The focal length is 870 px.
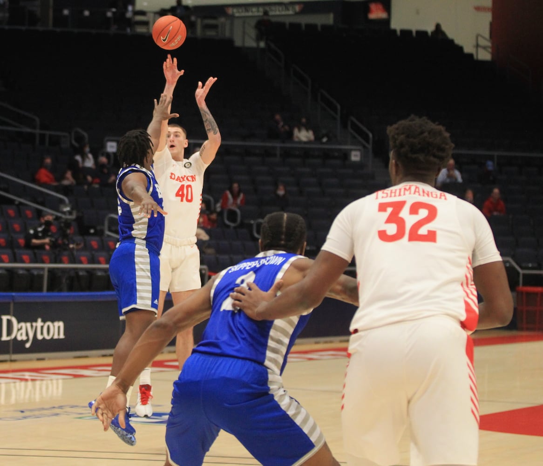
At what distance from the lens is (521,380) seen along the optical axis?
9.33 metres

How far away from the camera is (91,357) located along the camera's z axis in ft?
37.0

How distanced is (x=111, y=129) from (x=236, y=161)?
10.2 ft

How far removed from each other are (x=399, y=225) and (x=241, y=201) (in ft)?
47.8

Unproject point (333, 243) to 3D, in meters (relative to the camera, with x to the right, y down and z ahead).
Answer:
(0.21, 0.04, 3.02)

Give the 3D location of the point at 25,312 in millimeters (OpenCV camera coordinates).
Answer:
(-2994, 968, 10656)

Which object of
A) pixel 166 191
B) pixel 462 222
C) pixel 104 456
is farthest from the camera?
pixel 166 191

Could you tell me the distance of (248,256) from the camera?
15.5 metres

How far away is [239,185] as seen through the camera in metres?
18.6

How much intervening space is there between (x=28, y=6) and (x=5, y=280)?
15878mm

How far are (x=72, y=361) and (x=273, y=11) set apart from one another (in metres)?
27.2

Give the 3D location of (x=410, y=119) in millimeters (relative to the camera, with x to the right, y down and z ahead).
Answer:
(505, -413, 3186)

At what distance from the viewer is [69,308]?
11.1 metres

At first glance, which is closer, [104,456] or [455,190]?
[104,456]

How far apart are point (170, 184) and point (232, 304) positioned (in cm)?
357

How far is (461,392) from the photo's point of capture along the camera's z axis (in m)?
2.82

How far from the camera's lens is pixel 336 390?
27.3 feet

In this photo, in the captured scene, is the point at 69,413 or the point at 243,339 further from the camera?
the point at 69,413

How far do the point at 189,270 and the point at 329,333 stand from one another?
754cm

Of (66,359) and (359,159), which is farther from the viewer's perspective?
(359,159)

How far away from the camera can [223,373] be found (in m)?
3.25

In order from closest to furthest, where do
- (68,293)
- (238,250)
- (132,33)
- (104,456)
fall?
(104,456) < (68,293) < (238,250) < (132,33)

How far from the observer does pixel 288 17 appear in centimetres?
3541
